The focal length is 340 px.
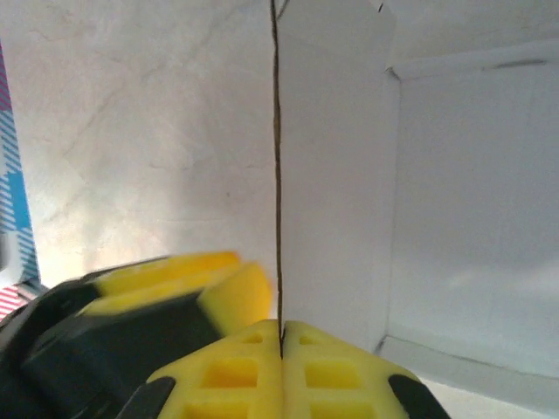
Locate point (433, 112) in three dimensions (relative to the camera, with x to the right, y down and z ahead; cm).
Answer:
(9.8, -6.1, 21.2)

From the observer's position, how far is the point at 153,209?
1.143 ft

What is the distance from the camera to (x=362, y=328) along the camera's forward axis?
274mm

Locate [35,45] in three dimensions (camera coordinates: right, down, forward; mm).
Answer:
(-259, -178, 367)

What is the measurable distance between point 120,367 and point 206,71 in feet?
0.80

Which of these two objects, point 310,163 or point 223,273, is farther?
point 310,163

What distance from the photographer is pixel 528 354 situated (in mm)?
223

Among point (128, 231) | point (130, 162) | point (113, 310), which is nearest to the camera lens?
point (113, 310)

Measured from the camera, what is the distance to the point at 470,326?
0.770 ft

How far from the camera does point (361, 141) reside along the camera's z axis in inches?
9.32

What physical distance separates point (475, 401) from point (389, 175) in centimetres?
17.7

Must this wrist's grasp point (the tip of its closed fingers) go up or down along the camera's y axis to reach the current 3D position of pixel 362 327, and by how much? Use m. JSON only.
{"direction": "down", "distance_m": 0.059}

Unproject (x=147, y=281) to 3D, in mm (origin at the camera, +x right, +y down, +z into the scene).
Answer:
(-55, 31, 147)

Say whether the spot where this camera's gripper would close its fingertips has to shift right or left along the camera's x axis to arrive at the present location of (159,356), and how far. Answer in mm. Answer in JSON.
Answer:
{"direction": "left", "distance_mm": 35}

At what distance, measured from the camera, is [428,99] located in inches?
8.32

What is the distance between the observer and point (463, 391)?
9.82 inches

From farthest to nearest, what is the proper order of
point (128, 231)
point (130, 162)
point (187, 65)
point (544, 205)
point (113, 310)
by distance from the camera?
point (128, 231), point (130, 162), point (187, 65), point (544, 205), point (113, 310)

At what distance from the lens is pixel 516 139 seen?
0.20 meters

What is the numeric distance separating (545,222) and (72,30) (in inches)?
16.84

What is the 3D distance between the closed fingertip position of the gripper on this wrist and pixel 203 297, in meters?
0.03

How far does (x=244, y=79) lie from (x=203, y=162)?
0.266 feet

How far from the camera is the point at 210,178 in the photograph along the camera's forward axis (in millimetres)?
305

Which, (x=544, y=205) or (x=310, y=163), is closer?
(x=544, y=205)

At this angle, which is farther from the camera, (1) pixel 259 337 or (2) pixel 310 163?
(2) pixel 310 163

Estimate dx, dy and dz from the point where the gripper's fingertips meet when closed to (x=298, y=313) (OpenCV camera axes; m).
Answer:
(0.018, 0.055, 0.206)

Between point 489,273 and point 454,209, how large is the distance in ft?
0.16

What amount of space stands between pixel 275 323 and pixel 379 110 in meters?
0.18
